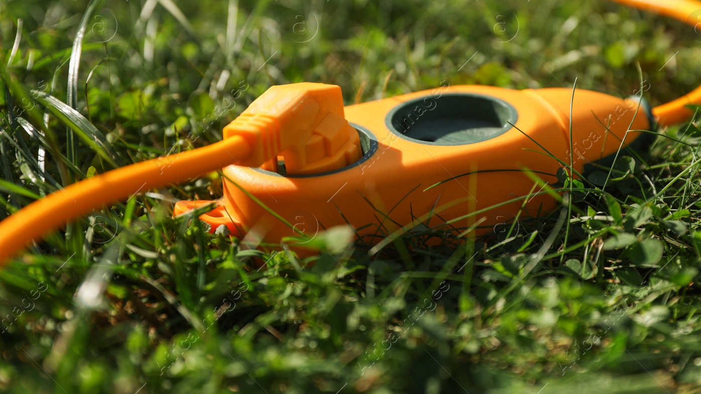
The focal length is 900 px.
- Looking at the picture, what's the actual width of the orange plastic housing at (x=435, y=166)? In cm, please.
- 5.8 centimetres
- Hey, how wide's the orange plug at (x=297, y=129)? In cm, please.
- 3.6 centimetres
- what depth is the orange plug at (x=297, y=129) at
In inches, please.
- 13.9 inches
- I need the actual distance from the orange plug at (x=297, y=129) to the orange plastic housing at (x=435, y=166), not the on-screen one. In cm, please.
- 5.8 centimetres
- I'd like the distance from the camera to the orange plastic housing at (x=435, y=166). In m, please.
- 0.368 metres
